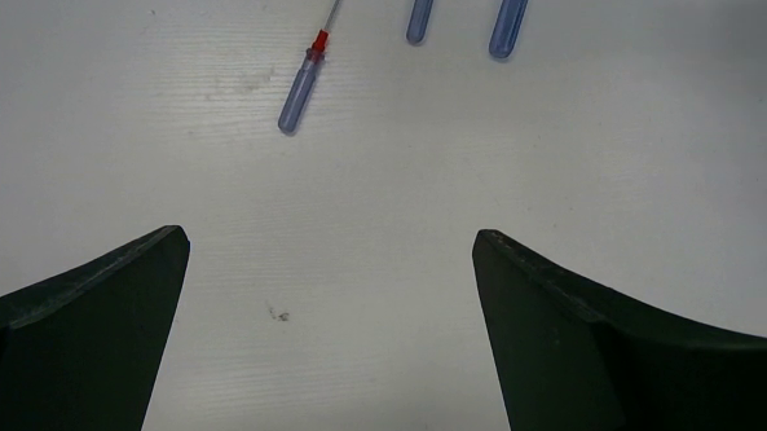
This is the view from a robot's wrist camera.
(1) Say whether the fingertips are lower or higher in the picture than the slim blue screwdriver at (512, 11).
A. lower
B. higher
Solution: A
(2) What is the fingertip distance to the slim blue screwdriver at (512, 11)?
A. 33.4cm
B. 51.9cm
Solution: A
